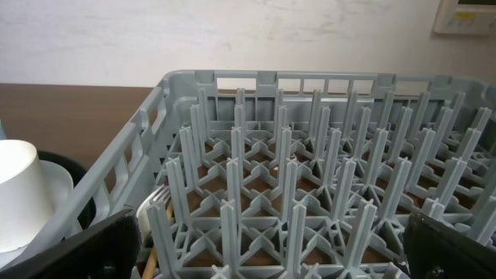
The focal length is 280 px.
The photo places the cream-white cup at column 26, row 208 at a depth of 0.252 m.
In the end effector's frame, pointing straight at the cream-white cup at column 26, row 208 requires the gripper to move down.
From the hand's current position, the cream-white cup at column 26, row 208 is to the left.
